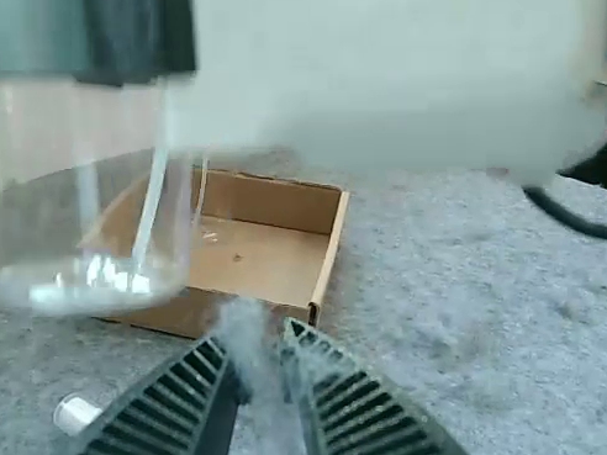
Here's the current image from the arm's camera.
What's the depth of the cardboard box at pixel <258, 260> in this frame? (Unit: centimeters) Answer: 42.0 cm
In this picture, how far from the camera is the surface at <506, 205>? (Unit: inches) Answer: 22.4 in
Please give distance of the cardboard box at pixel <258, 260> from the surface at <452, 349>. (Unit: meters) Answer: 0.152 m
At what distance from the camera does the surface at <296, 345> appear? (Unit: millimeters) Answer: 117 mm
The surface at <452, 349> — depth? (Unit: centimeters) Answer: 35.1 cm
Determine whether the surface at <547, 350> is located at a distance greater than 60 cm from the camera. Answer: No
